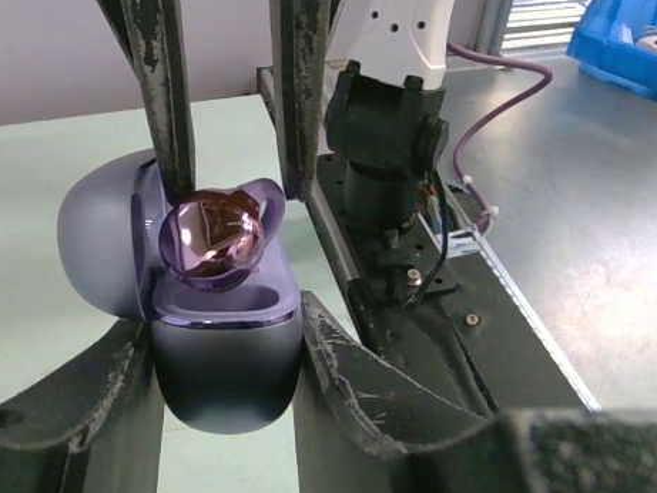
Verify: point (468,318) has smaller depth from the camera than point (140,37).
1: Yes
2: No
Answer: 2
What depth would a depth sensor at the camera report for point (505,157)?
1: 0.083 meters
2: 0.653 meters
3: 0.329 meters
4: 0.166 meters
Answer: 2
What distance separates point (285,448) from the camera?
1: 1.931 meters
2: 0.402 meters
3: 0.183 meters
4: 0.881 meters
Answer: 2
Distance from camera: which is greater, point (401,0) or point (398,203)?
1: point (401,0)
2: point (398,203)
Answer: 2
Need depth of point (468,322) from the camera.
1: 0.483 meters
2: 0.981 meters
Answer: 1
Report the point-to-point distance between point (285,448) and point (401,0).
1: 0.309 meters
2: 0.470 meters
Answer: 1
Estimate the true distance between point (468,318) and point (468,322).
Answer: 0.004 meters.
